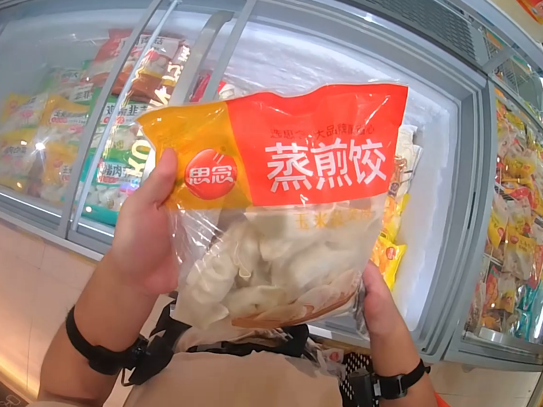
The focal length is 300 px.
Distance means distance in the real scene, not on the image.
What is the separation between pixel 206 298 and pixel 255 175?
0.360 feet

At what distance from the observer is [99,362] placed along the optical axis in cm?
22.6

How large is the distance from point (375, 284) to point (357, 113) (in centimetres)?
21.0

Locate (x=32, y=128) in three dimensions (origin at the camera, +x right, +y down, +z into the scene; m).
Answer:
(-0.753, -0.280, 0.701)

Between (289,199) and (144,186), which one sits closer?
(144,186)

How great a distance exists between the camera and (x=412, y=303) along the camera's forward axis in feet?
2.062

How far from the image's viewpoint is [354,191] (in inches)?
9.32

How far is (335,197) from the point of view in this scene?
231mm

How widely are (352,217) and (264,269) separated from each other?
93 millimetres

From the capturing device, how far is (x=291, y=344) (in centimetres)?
37.7

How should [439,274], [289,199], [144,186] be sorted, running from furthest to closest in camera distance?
[439,274] → [289,199] → [144,186]

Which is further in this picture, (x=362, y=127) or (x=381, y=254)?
(x=381, y=254)

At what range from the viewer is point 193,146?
9.63 inches

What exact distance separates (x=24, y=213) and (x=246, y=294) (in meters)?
0.568

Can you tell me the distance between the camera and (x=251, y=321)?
251 mm

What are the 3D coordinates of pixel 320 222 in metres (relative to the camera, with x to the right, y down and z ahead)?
(0.039, 0.014, 0.230)

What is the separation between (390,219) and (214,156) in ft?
2.393

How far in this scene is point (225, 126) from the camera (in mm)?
235

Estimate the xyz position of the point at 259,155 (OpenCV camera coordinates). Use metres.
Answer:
(-0.009, -0.038, 0.231)

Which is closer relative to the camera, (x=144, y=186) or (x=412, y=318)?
(x=144, y=186)

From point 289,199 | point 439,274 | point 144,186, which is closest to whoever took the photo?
point 144,186

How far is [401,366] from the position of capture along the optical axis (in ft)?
1.050

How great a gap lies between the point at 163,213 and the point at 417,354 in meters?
0.366
